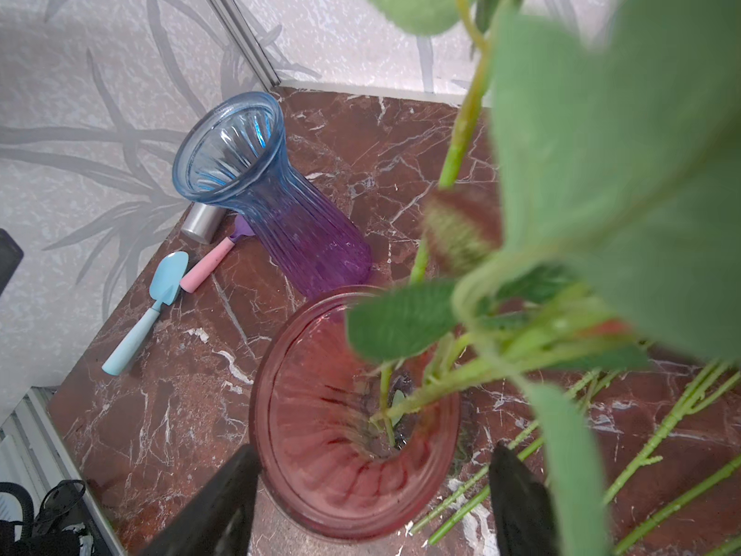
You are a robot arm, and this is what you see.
how do i move the hand so it points straight at the thin green stem @ (644, 526), left/right and up/down
=> right 212 mm / down 179 mm
I need the approach-axis distance from the fingertips to the thin green stem @ (644, 526).
=> 76 mm
